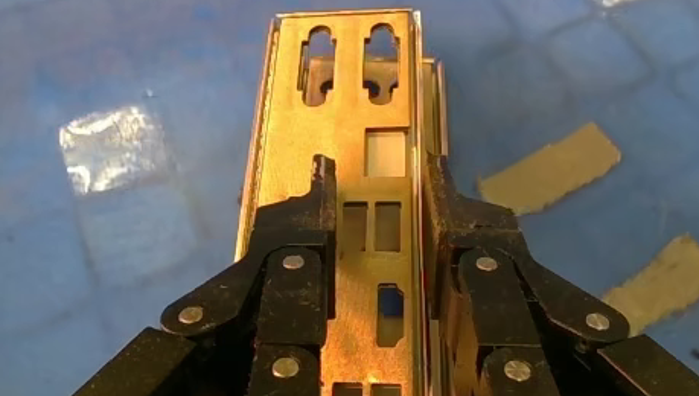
From the camera's viewpoint, the farther of pixel (23,282) and pixel (303,2) is pixel (303,2).
The distance between the lens and pixel (137,392) is 9 centimetres.
Measured from the camera, pixel (696,198) is 20 centimetres away.
The real-world distance between pixel (6,156) and pixel (303,2) is approximately 12 centimetres.
